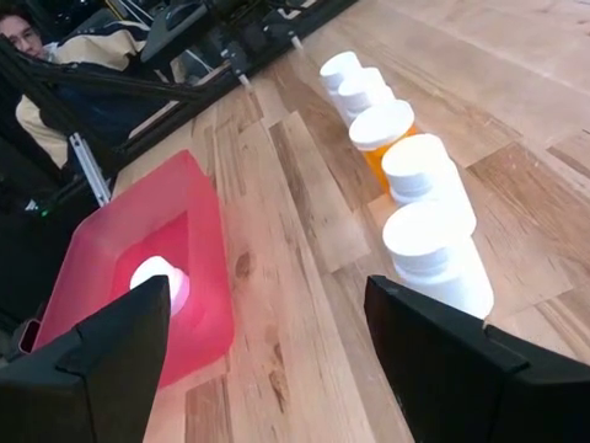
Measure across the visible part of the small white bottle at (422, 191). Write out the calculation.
Physical size ≈ 4.0 cm
Opposite edges: (396, 202), (460, 177)
Apparent size = √((460 − 396)² + (202 − 177)²) = 69 px
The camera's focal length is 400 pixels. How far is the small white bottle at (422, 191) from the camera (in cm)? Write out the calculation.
Depth = focal length × physical size ÷ apparent size = 400 × 4.0 ÷ 69 = 23.2 cm
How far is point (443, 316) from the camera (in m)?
0.079
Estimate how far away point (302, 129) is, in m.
0.478
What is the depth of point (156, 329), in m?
0.092
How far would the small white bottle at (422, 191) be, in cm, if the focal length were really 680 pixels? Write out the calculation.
Depth = focal length × physical size ÷ apparent size = 680 × 4.0 ÷ 69 = 39.4 cm
